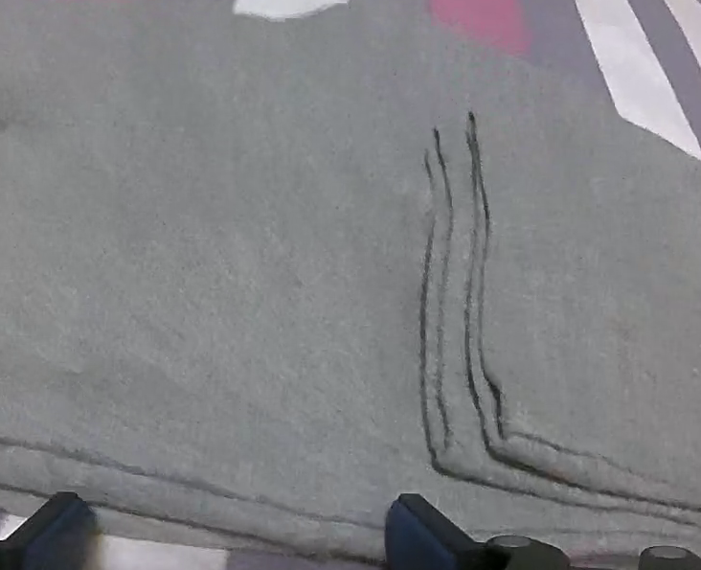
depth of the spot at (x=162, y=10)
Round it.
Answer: About 30 cm.
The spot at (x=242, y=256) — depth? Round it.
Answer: About 21 cm.
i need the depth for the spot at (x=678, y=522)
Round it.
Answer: About 19 cm.
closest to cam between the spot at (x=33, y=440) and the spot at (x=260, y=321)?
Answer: The spot at (x=33, y=440).
